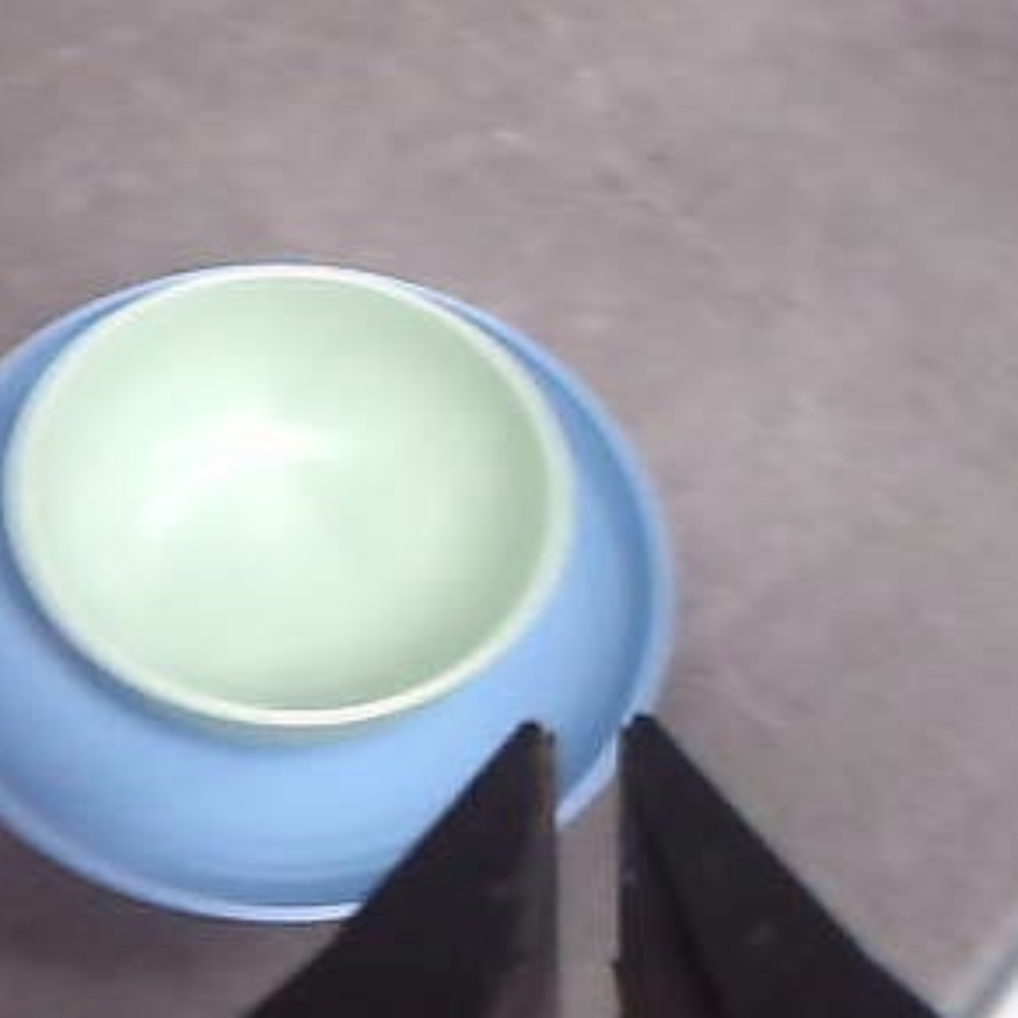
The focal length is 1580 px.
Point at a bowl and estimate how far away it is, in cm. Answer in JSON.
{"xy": [288, 488], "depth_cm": 45.1}
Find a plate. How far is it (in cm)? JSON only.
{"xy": [162, 806], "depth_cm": 38.4}
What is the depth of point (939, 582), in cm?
49.0
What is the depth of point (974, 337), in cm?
55.8
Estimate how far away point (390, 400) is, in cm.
45.2
